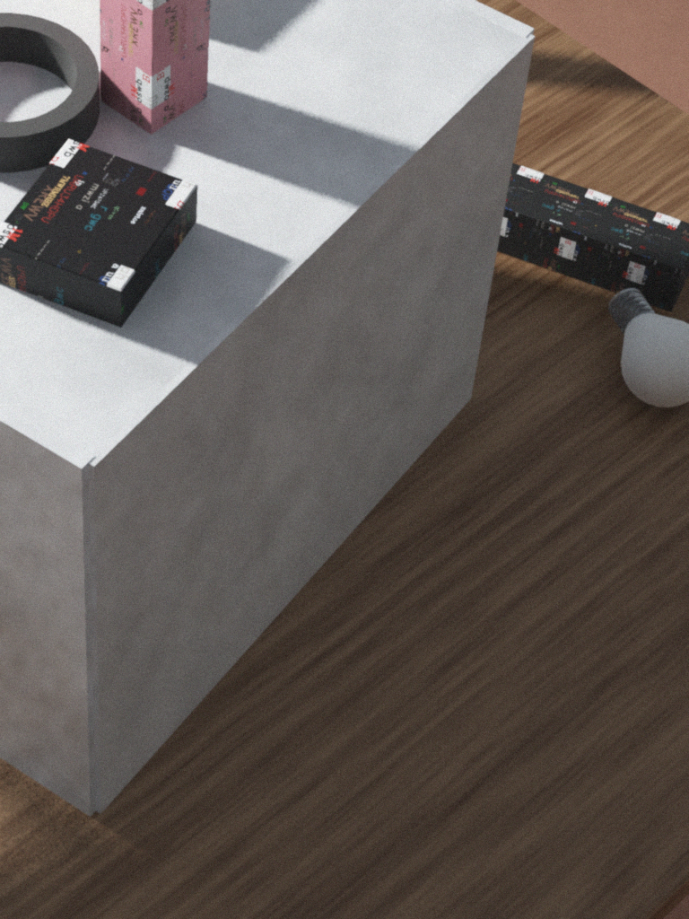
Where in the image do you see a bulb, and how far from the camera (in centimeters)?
[652,351], 144.3 centimeters

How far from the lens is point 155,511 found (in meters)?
1.106

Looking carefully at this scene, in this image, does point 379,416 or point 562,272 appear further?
point 562,272

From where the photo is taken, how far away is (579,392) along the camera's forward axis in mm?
1486

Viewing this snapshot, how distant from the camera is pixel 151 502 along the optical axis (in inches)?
43.12

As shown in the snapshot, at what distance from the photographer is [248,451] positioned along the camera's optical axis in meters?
1.176

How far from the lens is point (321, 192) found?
1148 mm

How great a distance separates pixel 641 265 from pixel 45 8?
48.6cm

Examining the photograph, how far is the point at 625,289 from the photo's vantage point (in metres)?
1.493

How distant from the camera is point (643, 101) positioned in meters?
1.684

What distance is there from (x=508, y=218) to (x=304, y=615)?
13.85 inches

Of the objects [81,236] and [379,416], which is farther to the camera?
[379,416]

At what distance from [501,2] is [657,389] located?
17.46 inches

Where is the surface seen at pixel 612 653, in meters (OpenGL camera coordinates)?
(0.163, -0.118, -1.349)

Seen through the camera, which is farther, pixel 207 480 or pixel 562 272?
pixel 562 272

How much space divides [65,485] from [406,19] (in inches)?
14.64

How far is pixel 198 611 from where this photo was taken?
4.028 ft

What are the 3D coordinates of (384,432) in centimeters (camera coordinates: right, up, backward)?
(2.4, 1.7, -135.4)
